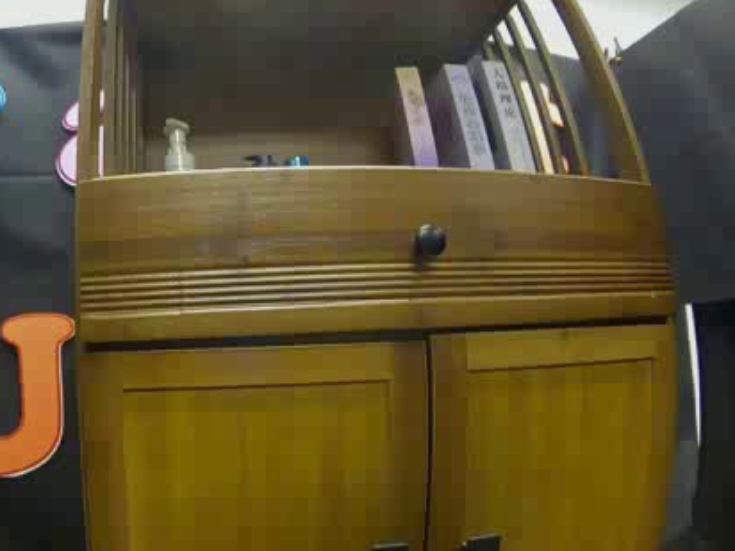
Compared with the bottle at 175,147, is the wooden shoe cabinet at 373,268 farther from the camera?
No
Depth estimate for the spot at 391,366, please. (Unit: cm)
Roughly 43.6 centimeters
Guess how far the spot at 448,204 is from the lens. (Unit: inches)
Roughly 18.7 inches
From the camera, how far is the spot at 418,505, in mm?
Roughly 422 millimeters
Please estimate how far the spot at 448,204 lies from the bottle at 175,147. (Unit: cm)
Roughly 43.7 centimeters
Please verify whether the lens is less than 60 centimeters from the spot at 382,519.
Yes
